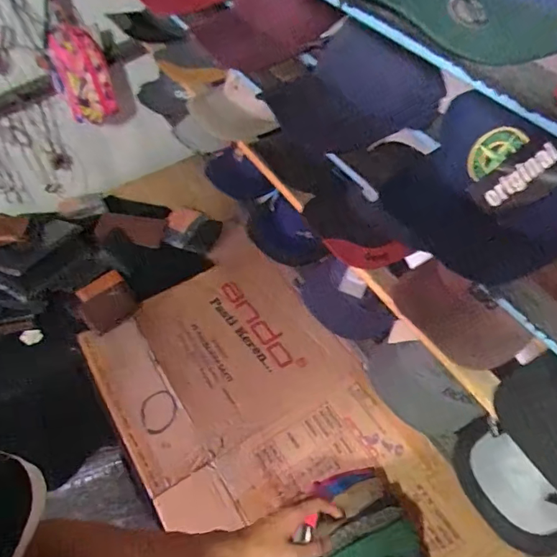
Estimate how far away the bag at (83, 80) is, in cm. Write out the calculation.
Edges: (63, 23), (102, 123)
True span ≈ 25.2 cm
Span in the image = √((102 − 63)² + (123 − 23)²) = 107 px
Focal length ≈ 470 px
Depth = focal length × true span / span in the image = 470 × 25.2 / 107 = 110.7 cm
